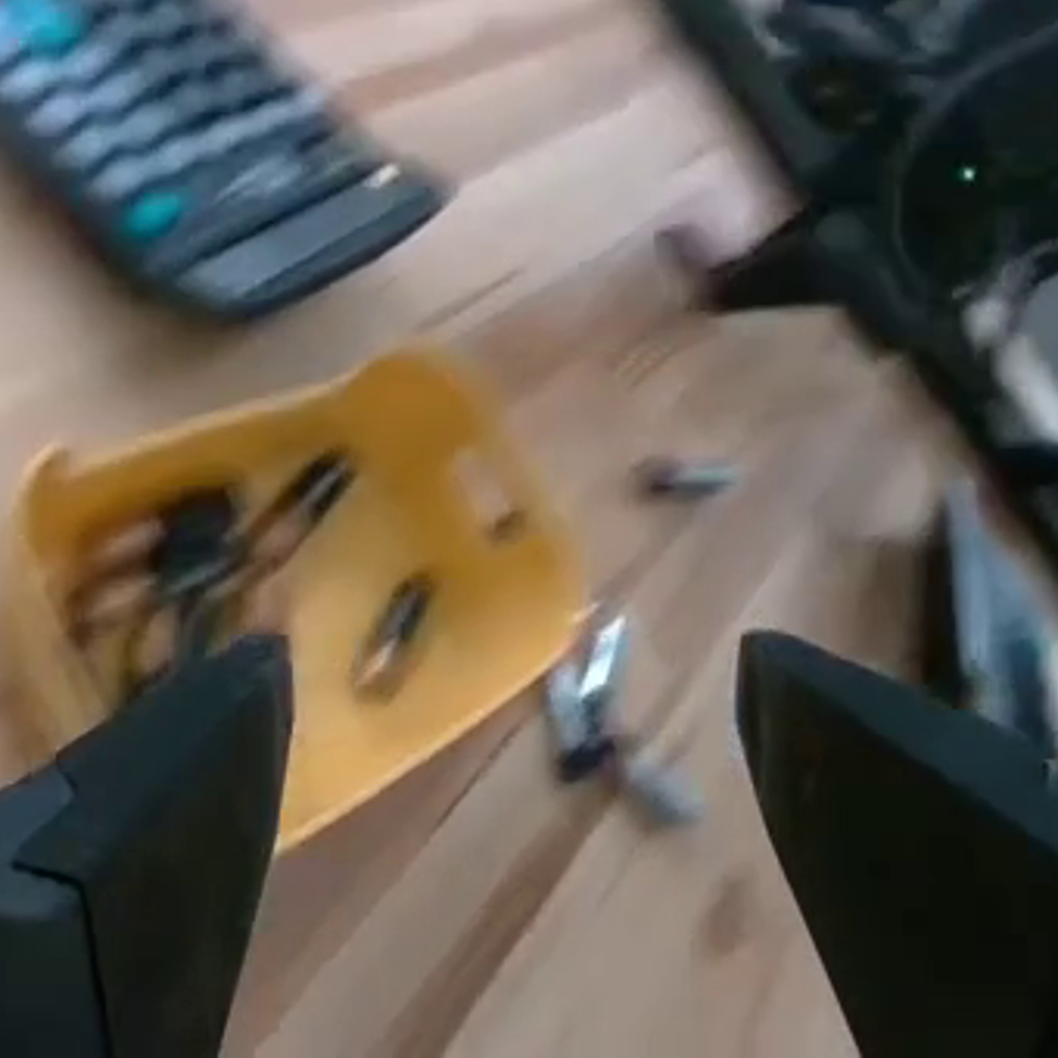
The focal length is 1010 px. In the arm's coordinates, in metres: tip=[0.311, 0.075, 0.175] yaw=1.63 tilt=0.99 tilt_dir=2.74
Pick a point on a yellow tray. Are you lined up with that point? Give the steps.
Yellow tray: at (446, 514)
Where the gripper would land if it went straight down: (52, 891)
Gap right in the picture ≈ 0.098 m
Gap up in the picture ≈ 0.120 m
Picture right, in the arm's axes = (cos(yaw), sin(yaw)) = (cos(1.63), sin(1.63)) = (-0.059, 0.998)
Picture up, in the arm's axes = (-sin(yaw), cos(yaw)) = (-0.998, -0.059)
Move = gap right * picture right + gap up * picture up = 0.098 * (-0.059, 0.998) + 0.120 * (-0.998, -0.059) = (-0.126, 0.091) m
Target = tip + move = (0.311, 0.075) + (-0.126, 0.091) = (0.185, 0.166) m
Length of the move = sqrt((-0.126)^2 + 0.091^2) = 0.155 m
Lined up (within 0.02 m)? 0.155 >= 0.02, so no
